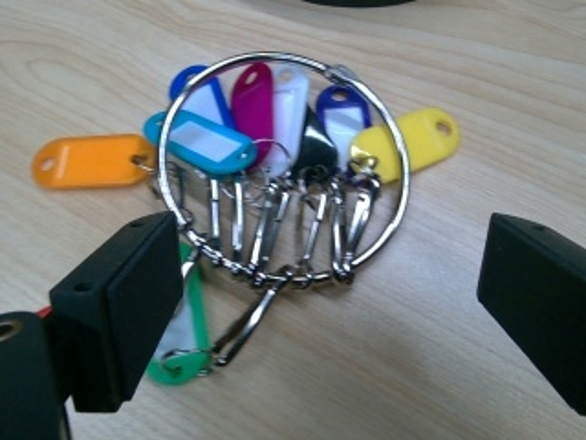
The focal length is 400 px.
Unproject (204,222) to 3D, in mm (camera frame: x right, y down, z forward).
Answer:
(-32, 1, 143)

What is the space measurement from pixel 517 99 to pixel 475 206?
0.183 feet

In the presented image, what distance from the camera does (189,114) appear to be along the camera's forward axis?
0.503 feet

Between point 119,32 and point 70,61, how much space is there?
2.6 cm

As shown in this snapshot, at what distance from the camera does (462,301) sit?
5.18 inches

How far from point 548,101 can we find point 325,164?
10.1 cm

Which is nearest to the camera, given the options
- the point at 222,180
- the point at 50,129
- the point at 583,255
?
the point at 583,255

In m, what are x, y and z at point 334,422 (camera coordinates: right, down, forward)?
(0.012, 0.060, 0.118)

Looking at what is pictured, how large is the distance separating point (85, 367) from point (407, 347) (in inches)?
3.70

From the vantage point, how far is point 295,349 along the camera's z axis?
0.126m

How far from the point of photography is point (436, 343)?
0.126 m

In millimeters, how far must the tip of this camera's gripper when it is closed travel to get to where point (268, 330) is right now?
38

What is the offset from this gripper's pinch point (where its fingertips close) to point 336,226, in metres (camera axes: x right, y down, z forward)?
(0.004, -0.004, 0.020)

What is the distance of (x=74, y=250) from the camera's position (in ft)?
0.460

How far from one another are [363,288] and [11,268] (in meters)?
0.121

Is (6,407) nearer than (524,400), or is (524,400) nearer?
(6,407)

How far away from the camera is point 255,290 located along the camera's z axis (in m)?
0.128

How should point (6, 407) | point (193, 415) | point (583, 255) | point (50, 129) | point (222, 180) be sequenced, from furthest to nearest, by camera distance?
point (50, 129) → point (222, 180) → point (193, 415) → point (583, 255) → point (6, 407)

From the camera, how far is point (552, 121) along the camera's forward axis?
160 millimetres

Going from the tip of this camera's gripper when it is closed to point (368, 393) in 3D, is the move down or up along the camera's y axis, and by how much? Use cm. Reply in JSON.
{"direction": "down", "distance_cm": 4.6}

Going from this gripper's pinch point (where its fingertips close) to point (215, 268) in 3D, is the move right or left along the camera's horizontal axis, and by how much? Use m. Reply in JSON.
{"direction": "left", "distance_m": 0.037}

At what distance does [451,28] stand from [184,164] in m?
0.136

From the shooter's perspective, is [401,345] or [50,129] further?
[50,129]

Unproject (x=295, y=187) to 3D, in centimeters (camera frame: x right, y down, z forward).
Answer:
(0.1, -1.1, 14.1)

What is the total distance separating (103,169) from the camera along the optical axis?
0.484ft

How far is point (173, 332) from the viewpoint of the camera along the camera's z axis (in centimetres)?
12.4

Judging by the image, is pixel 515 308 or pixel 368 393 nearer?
pixel 515 308
